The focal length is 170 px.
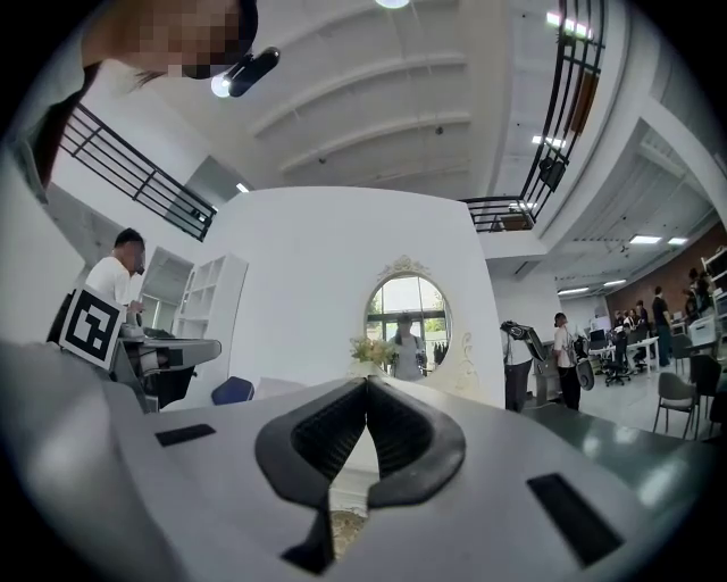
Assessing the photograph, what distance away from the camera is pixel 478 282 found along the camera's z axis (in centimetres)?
77.8

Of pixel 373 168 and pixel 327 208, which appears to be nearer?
pixel 327 208

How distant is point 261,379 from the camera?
1.041 metres

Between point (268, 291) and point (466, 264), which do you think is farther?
point (268, 291)

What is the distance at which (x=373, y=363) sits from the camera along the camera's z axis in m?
0.761

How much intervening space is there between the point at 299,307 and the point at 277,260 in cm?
52.3

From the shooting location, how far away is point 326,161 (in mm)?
3972

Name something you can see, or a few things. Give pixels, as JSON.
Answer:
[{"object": "mirror", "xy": [409, 324]}]

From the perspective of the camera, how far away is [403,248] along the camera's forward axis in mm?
972

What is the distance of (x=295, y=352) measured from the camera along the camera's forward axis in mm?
1021

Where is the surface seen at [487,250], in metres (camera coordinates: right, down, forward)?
(1.806, -0.620, 2.122)

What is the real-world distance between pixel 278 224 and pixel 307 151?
3.934m

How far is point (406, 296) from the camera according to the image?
90.3 cm

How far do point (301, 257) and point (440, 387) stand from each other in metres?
1.214

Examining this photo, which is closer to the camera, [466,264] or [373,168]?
[466,264]

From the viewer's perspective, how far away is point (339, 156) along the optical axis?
150.74 inches

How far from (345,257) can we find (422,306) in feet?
1.852

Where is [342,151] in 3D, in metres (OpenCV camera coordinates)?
(-0.537, -3.703, 3.711)
